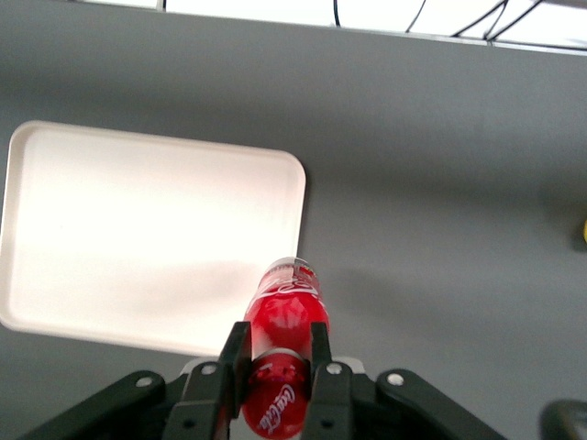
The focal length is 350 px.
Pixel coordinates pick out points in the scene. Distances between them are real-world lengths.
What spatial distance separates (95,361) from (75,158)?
0.877 feet

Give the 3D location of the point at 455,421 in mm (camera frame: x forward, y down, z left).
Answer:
(83, 48, -38)

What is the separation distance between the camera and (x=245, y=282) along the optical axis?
452mm

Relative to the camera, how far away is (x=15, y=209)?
45.4 centimetres

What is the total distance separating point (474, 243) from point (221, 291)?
1.080 feet

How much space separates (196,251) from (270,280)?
0.249 meters

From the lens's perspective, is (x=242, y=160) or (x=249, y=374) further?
(x=242, y=160)

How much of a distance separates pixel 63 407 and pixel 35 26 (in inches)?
19.53

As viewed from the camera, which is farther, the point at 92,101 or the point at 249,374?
the point at 92,101

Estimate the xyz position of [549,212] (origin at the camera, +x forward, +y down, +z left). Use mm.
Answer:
(445, -10, -320)

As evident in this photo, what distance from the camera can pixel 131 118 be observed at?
1.470 ft

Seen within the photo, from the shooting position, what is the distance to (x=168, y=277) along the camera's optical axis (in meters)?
0.454

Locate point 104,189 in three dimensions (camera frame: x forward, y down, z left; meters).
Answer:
(0.452, -0.040, 0.249)

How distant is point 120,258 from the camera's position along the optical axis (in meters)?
0.454

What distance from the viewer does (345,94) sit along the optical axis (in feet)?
1.455

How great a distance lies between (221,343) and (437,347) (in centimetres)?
27.9

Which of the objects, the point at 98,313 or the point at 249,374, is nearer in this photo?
the point at 249,374

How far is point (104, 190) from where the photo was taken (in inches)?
17.79

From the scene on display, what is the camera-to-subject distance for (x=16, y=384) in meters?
0.463

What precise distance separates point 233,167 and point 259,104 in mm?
85

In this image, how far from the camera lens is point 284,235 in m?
0.449
